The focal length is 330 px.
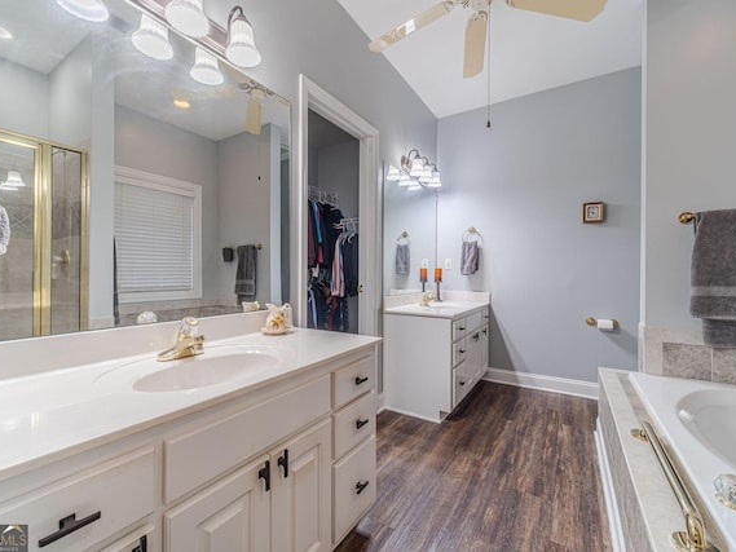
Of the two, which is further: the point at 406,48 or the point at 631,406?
the point at 406,48

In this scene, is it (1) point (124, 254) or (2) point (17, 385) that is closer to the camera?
(2) point (17, 385)

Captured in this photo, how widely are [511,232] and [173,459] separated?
10.3 ft

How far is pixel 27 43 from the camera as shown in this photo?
87 centimetres

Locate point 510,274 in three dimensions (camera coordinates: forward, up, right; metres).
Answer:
(3.14, 0.02, 1.35)

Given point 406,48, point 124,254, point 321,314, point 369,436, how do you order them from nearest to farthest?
point 124,254
point 369,436
point 406,48
point 321,314

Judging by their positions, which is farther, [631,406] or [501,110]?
[501,110]

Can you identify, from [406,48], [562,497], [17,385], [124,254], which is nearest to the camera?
[17,385]

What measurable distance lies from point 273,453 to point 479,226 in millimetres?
2916

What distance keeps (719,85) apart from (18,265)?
9.67 feet

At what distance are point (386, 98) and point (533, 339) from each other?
8.05ft

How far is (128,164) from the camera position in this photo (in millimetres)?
1098

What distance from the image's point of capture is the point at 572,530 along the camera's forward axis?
141 cm

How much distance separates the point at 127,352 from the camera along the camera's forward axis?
106 cm

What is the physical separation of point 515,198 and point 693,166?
144cm

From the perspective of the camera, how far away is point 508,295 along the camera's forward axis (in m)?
3.15

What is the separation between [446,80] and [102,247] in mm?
2809

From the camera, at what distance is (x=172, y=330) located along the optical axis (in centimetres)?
119

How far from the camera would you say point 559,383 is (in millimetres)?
2946

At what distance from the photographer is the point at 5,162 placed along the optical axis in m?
0.83

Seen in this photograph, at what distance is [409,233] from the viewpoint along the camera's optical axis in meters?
3.00

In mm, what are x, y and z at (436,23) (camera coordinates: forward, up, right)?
(2130, 1638, 442)

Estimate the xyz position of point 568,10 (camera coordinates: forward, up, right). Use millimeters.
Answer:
(1327, 1061, 799)
